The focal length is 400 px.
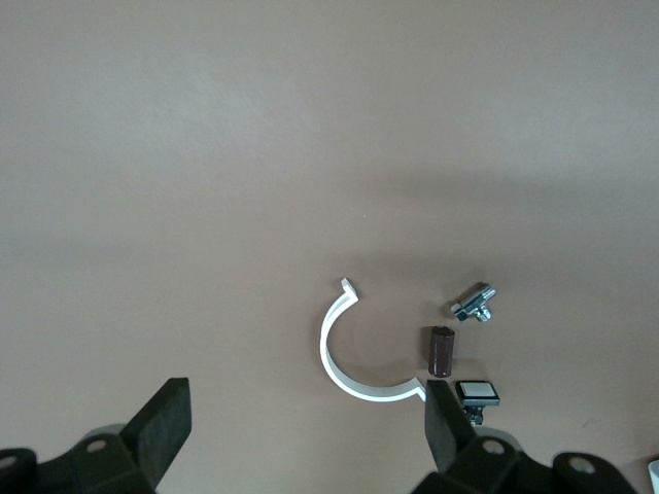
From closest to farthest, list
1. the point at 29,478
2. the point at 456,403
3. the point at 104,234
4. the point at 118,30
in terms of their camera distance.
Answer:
1. the point at 29,478
2. the point at 456,403
3. the point at 118,30
4. the point at 104,234

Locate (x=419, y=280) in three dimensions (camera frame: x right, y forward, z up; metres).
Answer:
(0.113, 0.519, -0.038)

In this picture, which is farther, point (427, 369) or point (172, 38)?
point (427, 369)

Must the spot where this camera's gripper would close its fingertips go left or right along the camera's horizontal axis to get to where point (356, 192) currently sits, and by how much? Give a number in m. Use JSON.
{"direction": "right", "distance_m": 0.040}

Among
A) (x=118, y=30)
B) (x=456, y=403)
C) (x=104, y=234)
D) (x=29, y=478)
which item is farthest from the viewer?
(x=104, y=234)

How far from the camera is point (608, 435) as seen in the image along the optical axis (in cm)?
57.7

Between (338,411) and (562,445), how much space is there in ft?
1.101

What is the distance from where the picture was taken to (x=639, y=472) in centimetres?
59.2

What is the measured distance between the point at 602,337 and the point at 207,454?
58.7 cm

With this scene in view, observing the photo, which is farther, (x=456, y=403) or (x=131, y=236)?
(x=131, y=236)

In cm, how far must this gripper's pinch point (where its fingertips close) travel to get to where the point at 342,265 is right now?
35.4

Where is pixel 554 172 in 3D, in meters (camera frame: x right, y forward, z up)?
(0.270, 0.483, 0.096)

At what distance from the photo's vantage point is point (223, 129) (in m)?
0.473

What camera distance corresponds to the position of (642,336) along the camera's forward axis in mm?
537

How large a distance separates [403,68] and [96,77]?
13.99 inches

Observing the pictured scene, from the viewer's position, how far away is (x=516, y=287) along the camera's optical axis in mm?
521

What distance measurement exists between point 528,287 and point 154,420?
506 millimetres

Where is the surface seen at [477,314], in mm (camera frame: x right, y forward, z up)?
(186, 514, -81)

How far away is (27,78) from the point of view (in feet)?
1.508

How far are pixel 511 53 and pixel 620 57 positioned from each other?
0.408 feet

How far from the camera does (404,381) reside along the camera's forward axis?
556mm

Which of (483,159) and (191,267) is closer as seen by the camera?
(483,159)

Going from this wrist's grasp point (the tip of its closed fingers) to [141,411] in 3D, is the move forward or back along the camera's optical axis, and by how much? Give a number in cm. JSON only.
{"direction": "back", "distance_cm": 3.9}

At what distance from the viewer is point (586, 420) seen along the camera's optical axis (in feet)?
1.873

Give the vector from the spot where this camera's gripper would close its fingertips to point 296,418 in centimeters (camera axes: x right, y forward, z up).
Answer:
(-4.3, 40.9, -17.9)

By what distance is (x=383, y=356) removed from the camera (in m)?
0.547

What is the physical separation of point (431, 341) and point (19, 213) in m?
0.556
